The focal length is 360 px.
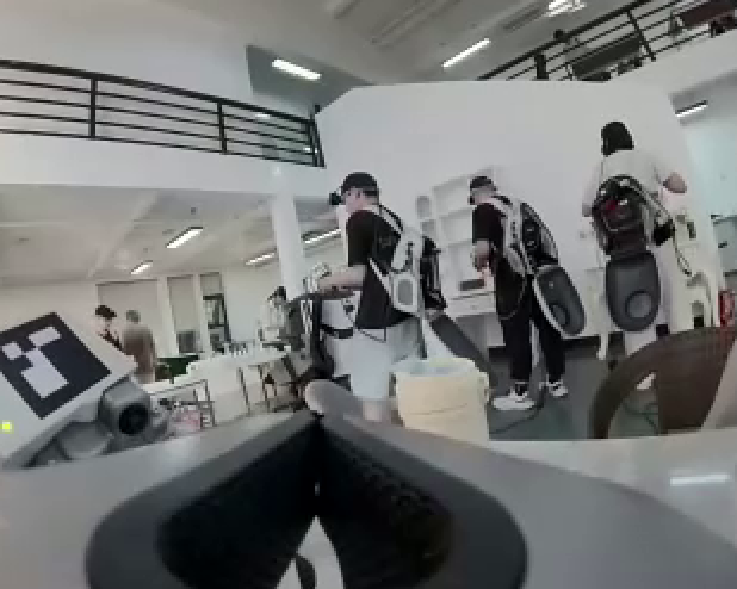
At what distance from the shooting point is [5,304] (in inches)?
180.17

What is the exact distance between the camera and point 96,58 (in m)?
2.60

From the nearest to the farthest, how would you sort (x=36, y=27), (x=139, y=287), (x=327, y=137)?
(x=36, y=27) < (x=327, y=137) < (x=139, y=287)

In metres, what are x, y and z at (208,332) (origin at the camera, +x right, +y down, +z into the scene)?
(-3.473, 0.911, 7.474)

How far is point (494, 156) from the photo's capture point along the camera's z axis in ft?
10.67

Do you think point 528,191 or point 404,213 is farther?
point 404,213

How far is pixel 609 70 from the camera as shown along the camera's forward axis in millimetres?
3997

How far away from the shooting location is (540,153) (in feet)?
9.96

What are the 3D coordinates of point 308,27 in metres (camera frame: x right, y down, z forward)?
(-0.923, -4.477, 4.982)

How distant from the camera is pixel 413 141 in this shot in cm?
372.9

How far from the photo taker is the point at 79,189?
2.49 metres

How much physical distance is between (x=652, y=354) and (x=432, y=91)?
3481mm

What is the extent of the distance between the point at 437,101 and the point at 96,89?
3552 mm

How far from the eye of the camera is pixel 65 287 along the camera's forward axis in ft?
17.76

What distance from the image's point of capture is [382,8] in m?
5.41

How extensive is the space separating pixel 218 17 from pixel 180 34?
28.95 inches

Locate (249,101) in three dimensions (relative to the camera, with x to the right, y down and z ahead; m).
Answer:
(-1.566, -2.559, 4.170)

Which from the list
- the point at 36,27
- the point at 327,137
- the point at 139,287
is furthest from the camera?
the point at 139,287

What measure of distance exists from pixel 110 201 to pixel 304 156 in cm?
270.4

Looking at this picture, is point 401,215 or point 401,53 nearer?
point 401,215

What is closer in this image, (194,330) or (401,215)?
(401,215)

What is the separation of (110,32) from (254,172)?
2372 millimetres

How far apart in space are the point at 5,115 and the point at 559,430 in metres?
4.71
